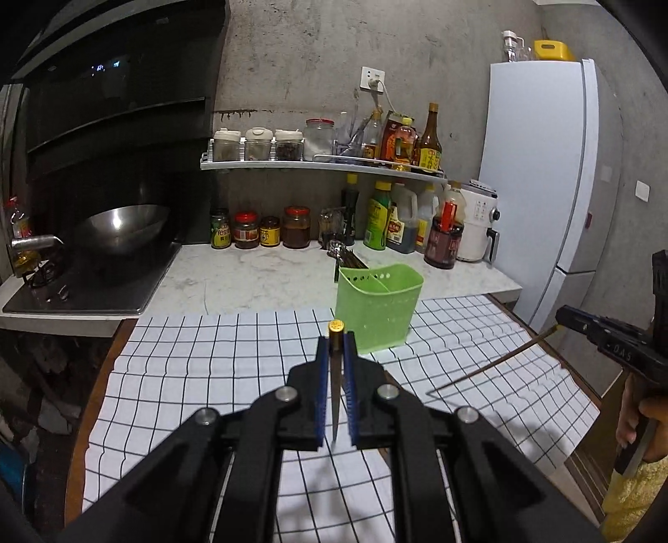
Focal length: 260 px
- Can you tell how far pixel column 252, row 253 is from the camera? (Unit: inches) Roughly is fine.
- 31 in.
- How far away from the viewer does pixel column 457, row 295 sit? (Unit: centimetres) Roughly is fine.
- 67 cm.
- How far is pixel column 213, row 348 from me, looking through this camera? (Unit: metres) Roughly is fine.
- 0.40 m.
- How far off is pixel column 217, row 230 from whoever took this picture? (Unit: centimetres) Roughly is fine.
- 76 cm.
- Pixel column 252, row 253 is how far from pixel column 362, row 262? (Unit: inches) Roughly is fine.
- 14 in.
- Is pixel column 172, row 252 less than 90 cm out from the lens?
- Yes.
